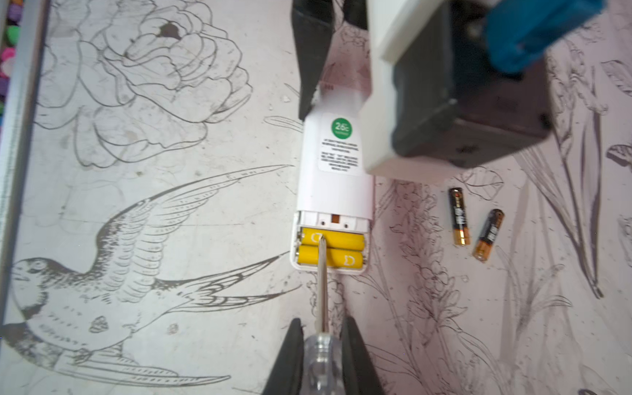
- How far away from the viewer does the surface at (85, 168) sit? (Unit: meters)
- That's 0.154 m.
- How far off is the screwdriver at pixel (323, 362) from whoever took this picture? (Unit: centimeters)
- That's 7.3 cm.
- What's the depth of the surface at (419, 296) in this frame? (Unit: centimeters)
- Estimated at 18.3 cm.
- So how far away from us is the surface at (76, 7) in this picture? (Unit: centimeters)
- The camera is 17.1 cm from the surface at (76, 7).
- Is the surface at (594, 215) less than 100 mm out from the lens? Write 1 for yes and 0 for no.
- 0
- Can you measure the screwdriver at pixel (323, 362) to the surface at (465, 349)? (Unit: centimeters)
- About 16.6 cm, straight-line.
